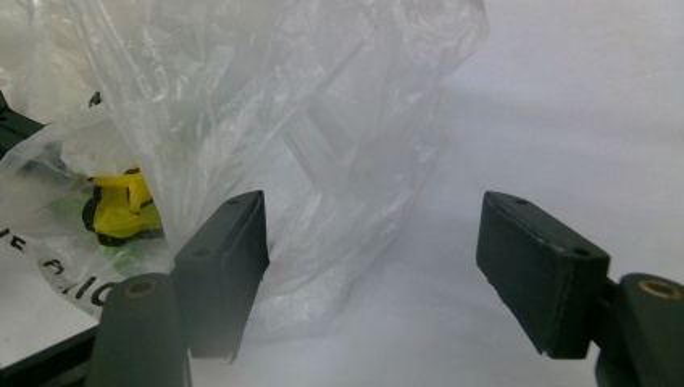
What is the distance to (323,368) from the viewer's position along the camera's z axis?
15.5 centimetres

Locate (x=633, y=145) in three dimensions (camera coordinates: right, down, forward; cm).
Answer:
(14.0, -2.3, 16.6)

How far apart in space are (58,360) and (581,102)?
0.750ft

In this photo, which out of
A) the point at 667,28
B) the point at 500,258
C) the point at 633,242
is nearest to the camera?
the point at 500,258

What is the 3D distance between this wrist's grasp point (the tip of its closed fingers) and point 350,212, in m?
0.06

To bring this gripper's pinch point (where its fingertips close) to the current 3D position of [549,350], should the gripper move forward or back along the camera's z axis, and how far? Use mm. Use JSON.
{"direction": "back", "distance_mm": 41}

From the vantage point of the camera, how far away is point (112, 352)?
0.05 meters

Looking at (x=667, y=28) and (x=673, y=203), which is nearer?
(x=673, y=203)

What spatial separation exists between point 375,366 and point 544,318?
96mm

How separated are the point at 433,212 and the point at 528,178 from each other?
0.05m

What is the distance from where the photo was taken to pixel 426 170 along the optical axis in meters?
0.18

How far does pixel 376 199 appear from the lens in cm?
17.8

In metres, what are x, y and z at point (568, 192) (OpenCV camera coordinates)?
(0.107, 0.000, 0.164)

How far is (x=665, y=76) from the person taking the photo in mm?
178

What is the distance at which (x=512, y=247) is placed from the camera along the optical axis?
8.2 centimetres

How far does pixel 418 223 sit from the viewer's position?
17.6 centimetres

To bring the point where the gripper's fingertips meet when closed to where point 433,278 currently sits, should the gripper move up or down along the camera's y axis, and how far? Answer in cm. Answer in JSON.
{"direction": "down", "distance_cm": 3.3}

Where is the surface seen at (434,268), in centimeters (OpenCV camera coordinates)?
(4.4, 3.5, 16.4)

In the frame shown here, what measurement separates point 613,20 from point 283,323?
25.1 centimetres

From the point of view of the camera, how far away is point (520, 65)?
205 mm

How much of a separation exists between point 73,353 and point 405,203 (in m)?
0.14

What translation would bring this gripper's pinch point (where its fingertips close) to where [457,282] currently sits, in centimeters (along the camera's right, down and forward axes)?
(4.3, 3.4, 4.6)

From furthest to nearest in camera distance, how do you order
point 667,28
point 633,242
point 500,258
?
point 667,28
point 633,242
point 500,258

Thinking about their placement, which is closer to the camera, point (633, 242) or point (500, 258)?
point (500, 258)

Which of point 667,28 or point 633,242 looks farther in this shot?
point 667,28

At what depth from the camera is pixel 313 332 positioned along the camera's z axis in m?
0.16
